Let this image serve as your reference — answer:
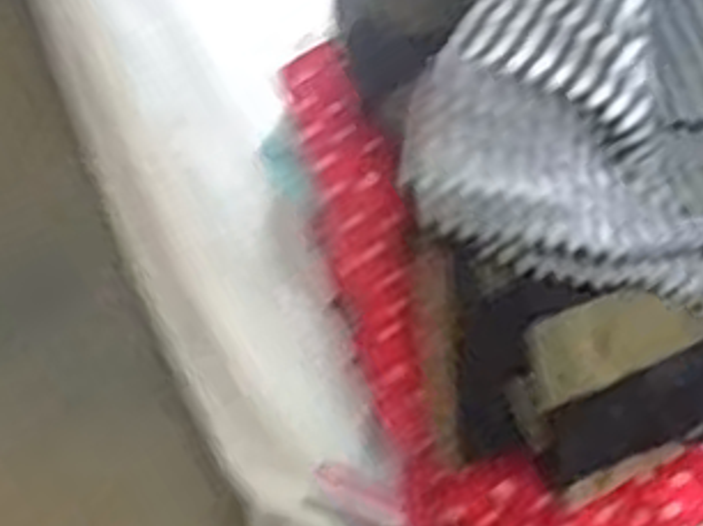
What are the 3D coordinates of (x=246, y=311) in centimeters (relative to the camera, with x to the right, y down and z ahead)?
(-4.6, 2.1, 62.4)

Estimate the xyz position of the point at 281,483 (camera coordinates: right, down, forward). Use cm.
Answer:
(-2.9, 9.5, 61.2)

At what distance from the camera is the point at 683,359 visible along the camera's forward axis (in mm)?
394

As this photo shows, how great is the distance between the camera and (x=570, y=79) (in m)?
0.37

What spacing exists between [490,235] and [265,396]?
25.2cm

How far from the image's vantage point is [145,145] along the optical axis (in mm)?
705

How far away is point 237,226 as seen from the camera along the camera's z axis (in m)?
0.64

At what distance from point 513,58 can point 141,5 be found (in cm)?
38.4

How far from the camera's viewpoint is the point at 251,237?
63.5cm

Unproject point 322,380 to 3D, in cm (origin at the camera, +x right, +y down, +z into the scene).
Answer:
(-1.1, 4.9, 58.8)

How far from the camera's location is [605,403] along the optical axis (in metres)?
0.39

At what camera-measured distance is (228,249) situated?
0.64m

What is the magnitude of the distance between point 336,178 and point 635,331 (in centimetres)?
12.0

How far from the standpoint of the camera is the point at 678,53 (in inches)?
15.23

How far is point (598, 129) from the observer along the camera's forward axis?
0.37 metres

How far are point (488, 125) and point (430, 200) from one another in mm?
26
